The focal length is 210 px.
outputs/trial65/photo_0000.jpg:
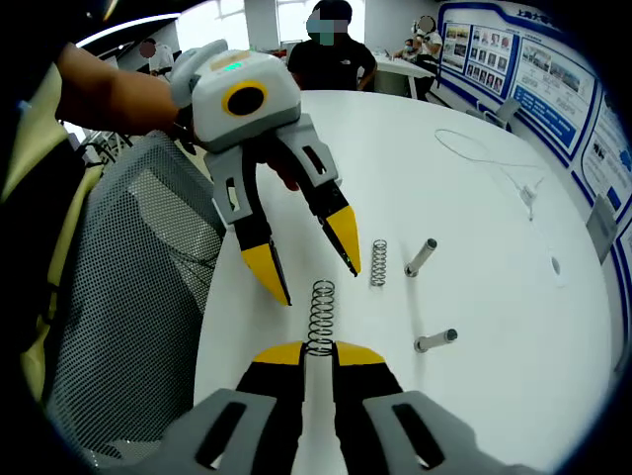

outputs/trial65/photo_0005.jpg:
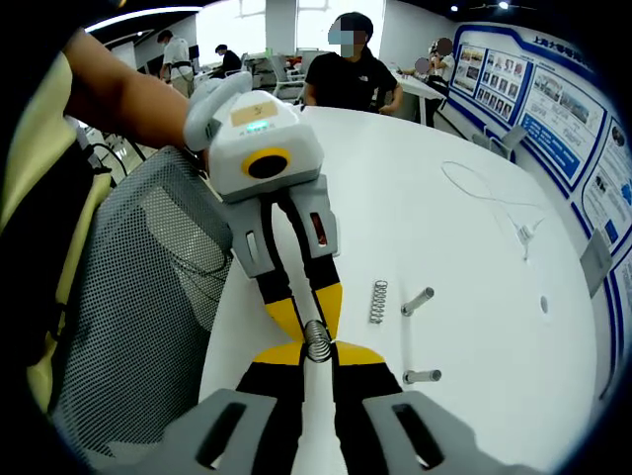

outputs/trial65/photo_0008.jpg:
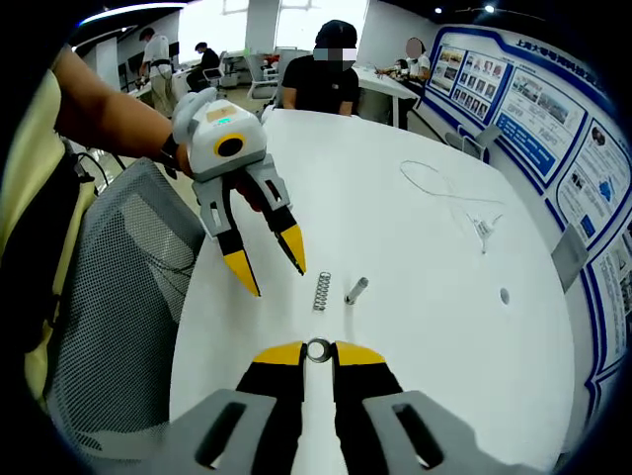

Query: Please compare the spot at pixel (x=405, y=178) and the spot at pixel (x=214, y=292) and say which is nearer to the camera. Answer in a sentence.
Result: The spot at pixel (x=214, y=292) is closer to the camera.
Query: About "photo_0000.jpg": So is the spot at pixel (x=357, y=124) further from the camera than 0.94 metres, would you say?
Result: No.
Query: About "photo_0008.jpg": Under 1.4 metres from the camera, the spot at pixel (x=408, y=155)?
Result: Yes.
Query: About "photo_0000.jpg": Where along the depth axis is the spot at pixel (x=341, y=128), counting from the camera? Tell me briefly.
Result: Maybe 0.406 metres.
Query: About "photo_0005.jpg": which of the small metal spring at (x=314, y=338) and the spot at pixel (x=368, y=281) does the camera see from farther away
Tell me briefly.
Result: Probably the spot at pixel (x=368, y=281).
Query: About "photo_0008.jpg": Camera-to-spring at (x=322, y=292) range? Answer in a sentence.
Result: The depth is 0.274 metres.
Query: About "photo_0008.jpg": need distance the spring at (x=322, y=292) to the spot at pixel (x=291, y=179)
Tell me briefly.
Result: 0.243 metres
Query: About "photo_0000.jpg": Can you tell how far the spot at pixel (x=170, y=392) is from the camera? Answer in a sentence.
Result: Its depth is about 0.148 metres.
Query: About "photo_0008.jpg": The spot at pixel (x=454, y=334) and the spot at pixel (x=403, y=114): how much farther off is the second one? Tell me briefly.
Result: 1.701 metres farther.
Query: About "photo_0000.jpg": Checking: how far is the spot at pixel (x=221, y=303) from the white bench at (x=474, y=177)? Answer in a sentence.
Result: The distance is about 0.482 metres.
